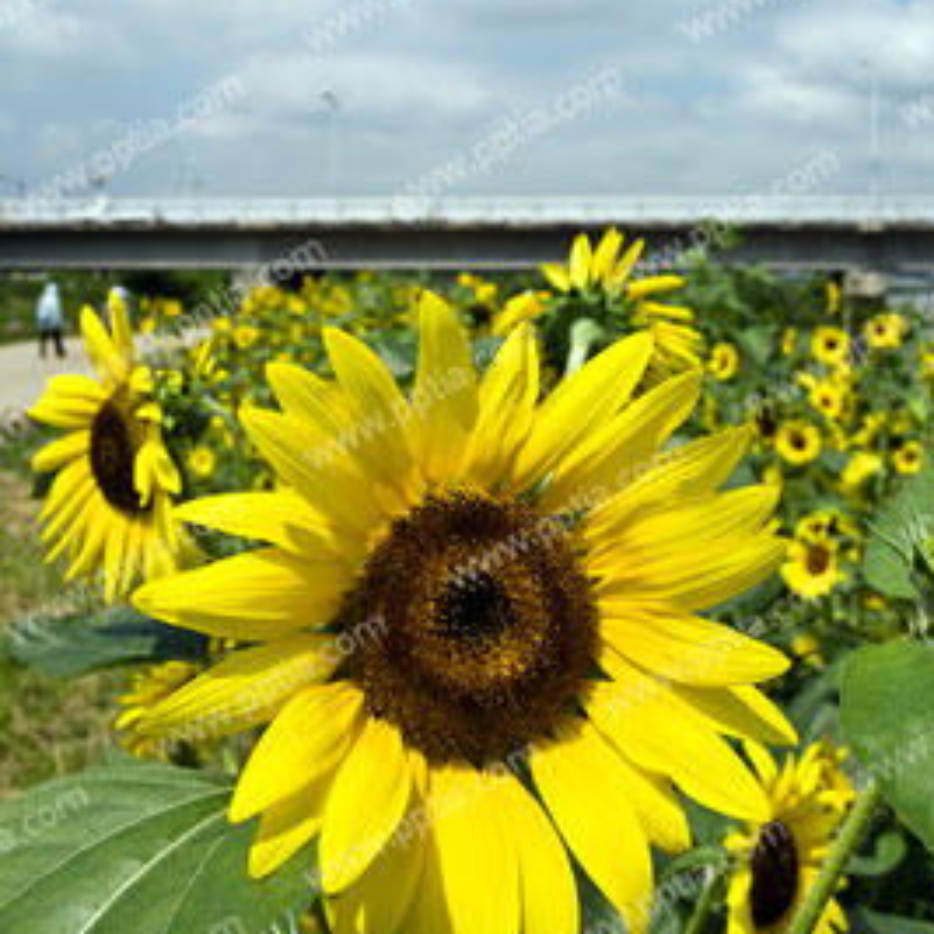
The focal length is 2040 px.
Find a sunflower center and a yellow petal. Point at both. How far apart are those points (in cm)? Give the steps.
Sunflower center: pixel (470, 627), depth ~ 55.2 cm
Yellow petal: pixel (477, 872), depth ~ 52.6 cm
Offset across the image ~ 5.8 cm
Depth offset = 55.2 - 52.6 = 2.6 cm
Total distance = sqrt(offset across the image**2 + depth offset**2) = sqrt(5.8**2 + 2.6**2) = 6.4 cm
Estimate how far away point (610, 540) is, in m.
0.564
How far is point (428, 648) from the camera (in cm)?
54.5
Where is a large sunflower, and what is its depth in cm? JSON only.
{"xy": [480, 645], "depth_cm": 54.9}
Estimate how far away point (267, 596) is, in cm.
51.7
